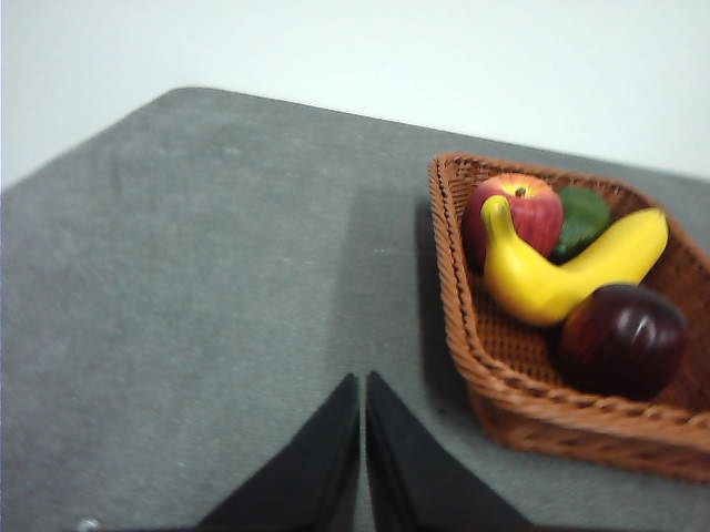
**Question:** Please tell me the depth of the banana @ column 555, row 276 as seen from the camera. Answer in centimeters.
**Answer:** approximately 30.7 centimetres

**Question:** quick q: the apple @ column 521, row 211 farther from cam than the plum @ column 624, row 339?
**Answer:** yes

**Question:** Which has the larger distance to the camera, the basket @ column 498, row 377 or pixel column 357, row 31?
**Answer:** pixel column 357, row 31

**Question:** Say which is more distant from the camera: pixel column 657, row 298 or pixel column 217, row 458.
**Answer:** pixel column 657, row 298

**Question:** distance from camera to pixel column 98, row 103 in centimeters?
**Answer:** approximately 68.9 centimetres

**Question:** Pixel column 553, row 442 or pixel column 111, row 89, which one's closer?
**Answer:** pixel column 553, row 442

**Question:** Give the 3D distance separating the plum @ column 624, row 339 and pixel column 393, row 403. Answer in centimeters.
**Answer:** approximately 19.9 centimetres

